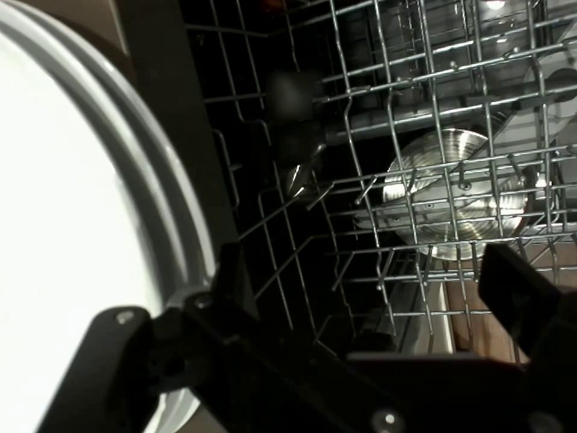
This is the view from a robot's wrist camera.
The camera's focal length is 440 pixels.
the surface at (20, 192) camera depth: 15.7 centimeters
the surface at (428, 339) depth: 54.2 centimeters
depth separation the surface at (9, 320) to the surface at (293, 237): 30.4 centimeters
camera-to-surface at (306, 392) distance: 7.8 centimeters
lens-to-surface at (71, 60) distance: 13.9 centimeters
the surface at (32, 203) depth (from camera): 15.7 centimeters
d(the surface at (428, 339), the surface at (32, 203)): 49.2 centimeters
